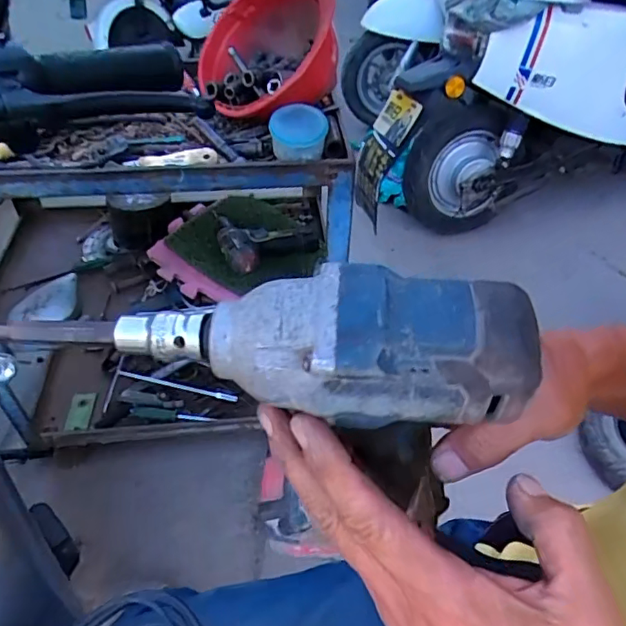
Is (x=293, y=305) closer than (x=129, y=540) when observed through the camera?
Yes

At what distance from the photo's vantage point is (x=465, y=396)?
0.202 m

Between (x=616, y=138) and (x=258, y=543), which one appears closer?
(x=258, y=543)

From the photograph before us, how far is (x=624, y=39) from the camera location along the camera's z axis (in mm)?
1354

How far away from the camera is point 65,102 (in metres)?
0.338

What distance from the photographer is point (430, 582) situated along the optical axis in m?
0.209

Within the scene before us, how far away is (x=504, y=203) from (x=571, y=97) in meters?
0.320

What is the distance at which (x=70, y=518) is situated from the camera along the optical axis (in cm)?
105.0

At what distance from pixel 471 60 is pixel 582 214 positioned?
615mm

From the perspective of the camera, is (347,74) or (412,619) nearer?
(412,619)

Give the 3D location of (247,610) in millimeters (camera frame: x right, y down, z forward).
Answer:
(-60, 271, 492)

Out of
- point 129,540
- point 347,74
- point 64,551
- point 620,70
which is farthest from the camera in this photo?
point 347,74

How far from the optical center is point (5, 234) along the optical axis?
1461 millimetres

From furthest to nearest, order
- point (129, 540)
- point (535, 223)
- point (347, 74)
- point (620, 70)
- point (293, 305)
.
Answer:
point (347, 74) > point (535, 223) > point (620, 70) > point (129, 540) > point (293, 305)

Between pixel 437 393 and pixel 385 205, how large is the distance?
65.41 inches

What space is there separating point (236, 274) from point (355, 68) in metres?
1.383

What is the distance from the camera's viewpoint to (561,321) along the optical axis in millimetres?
1836

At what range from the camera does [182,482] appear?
3.637ft

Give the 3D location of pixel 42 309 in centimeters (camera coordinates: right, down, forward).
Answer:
(-45.5, -0.5, 91.0)

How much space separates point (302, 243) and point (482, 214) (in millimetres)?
806

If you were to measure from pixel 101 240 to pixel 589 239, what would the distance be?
1.443m

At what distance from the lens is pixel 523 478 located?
0.246 m

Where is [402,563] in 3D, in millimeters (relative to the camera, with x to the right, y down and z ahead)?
(35, 98, 211)
